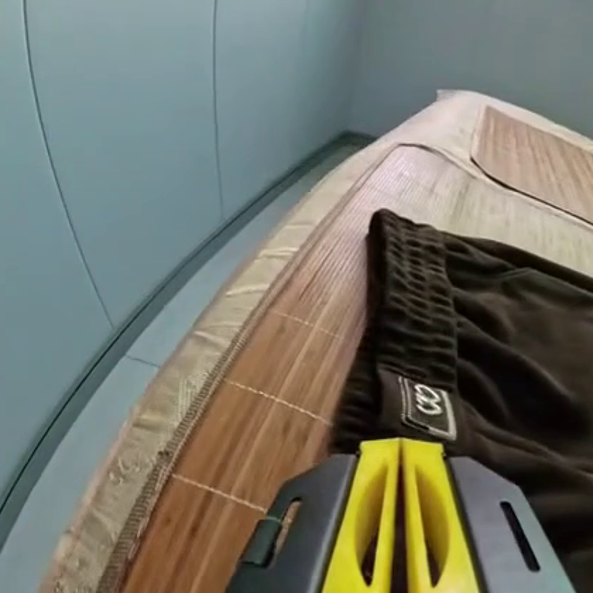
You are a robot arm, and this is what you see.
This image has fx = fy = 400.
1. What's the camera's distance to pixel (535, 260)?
459 millimetres or so.
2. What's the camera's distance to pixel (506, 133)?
994 millimetres or so.
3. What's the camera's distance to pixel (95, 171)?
931 millimetres or so.
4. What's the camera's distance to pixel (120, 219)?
1069 millimetres or so.
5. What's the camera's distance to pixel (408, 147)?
685 millimetres or so.
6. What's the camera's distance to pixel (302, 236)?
439 millimetres or so.
